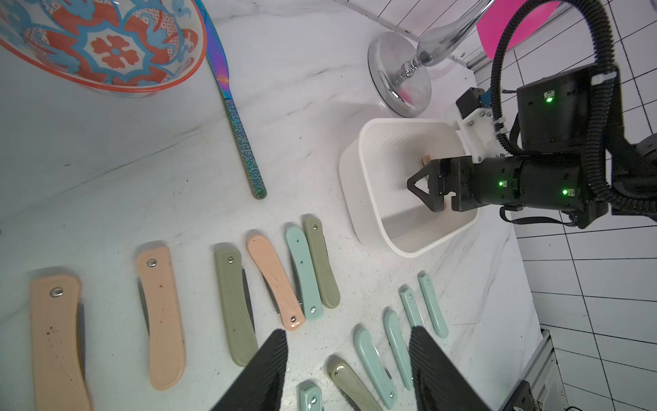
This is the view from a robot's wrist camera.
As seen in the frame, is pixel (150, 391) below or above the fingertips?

Pixel (150, 391) appears below the fingertips in the frame.

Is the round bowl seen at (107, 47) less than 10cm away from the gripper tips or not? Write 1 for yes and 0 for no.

0

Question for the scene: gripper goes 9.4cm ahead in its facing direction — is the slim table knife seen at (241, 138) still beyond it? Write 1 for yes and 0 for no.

1

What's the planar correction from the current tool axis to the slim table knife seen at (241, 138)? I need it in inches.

It's 4.1in to the left and 1.5in up.

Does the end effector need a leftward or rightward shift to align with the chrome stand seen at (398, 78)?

The chrome stand seen at (398, 78)? right.

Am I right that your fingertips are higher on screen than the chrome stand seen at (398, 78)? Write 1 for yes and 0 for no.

0.

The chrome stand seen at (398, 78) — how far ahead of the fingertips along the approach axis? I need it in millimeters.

396mm.

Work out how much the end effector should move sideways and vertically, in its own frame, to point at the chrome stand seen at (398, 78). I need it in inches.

Move the gripper 4.0in to the right and 3.7in up.

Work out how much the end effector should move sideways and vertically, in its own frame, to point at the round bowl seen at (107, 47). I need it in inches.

In gripper coordinates, pointing the fingers straight at the round bowl seen at (107, 47) calls for a shift of 7.6in to the left and 4.4in up.

